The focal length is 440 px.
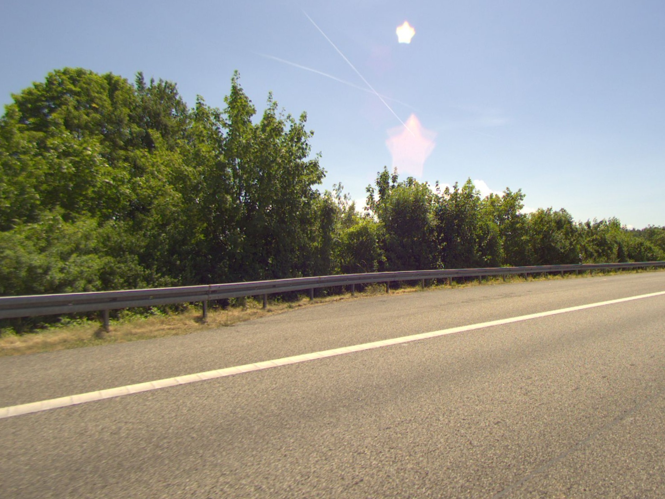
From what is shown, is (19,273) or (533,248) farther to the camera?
(533,248)

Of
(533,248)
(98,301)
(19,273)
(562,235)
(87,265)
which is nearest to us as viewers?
(98,301)

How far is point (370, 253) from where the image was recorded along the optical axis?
19.0 meters

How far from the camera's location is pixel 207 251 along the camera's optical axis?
13.8 meters

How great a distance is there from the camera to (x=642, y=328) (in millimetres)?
7845

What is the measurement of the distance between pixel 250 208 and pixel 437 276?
10.3m

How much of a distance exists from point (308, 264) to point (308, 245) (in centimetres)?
69

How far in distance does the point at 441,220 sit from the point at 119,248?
1581cm

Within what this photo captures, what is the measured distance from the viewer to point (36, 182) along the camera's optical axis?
570 inches

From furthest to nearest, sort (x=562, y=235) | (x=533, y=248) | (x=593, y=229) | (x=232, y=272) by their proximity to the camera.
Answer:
(x=593, y=229) → (x=533, y=248) → (x=562, y=235) → (x=232, y=272)

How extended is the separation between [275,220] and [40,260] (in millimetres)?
7344

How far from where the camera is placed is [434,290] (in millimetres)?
15605

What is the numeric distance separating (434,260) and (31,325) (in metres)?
16.2

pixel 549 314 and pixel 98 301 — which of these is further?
pixel 549 314

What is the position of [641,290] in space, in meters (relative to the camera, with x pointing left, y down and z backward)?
(-10.91, 1.38, -14.98)

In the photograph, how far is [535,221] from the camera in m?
30.0

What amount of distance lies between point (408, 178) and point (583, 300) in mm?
15103

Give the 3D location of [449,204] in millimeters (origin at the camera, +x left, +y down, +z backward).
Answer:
(-6336, -2361, -23712)

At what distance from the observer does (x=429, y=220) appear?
70.5ft

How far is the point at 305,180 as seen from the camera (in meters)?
15.5

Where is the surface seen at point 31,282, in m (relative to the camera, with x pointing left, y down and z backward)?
(6.26, 0.66, -9.76)

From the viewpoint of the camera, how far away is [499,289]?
51.0ft

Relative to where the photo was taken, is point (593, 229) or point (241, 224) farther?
point (593, 229)
